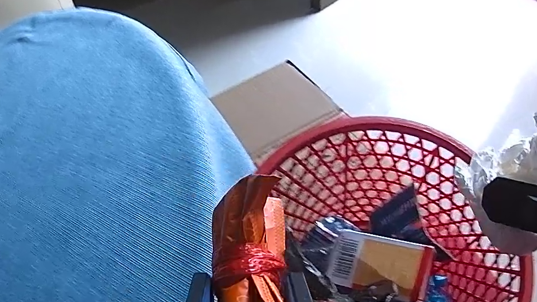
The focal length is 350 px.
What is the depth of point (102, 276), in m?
0.200
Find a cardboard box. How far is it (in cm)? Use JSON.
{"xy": [280, 103], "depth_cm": 47.6}
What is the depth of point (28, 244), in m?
0.221
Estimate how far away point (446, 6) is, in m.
1.255
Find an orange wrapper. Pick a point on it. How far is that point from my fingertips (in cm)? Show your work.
Where the fingertips would meet: pixel (242, 285), depth: about 13.1 cm
Orange wrapper: pixel (248, 220), depth: about 11.6 cm
Ahead = object depth - fingertip depth = 11.6 - 13.1 = -1.5 cm
Right of the fingertips: about 0.2 cm
Down from the fingertips: about -2.6 cm
Distance = sqrt(ahead^2 + right^2 + down^2) = sqrt((-1.5)^2 + 0.2^2 + (-2.6)^2) = 3.0 cm
